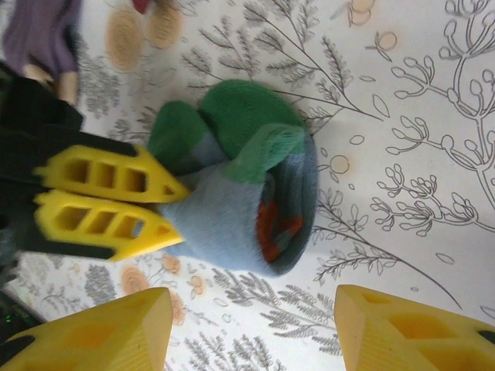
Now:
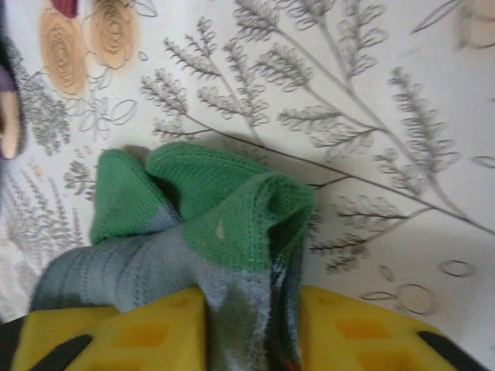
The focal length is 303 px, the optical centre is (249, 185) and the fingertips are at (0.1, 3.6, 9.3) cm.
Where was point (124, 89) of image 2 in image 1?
[168, 62]
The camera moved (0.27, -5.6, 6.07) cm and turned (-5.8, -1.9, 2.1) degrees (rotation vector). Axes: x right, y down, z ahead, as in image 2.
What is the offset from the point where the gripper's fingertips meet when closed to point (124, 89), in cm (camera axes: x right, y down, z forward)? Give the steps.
Same point in image 1: (168, 62)
Lens distortion: small
With the camera's turn undone = (168, 62) rotated by (5.8, 1.9, -2.1) degrees = (170, 29)
Disparity in y = 29 - 89 = -60 px
Pixels from centre = 29 - 185 = -156 px
Depth = (focal length × move down - pixels from centre × move ahead) / disparity = (303 × (-5.6) - (-156) × 6.07) / (-60) = (-1696.8 - (-946.92)) / (-60) = -749.88 / (-60) = 12.5 cm
Right of the camera = (x - centre x) × depth / focal length = (124 - 249) × 12.5 / 303 = -5.2 cm
Down from the camera = (y - centre y) × depth / focal length = (89 - 185) × 12.5 / 303 = -4.0 cm
Offset = (right, down, depth) - fingertips = (-5.2, -4.0, 12.5) - (0.1, 3.6, 9.3) = (-5.3, -7.6, 3.2) cm
Between the fingers? no
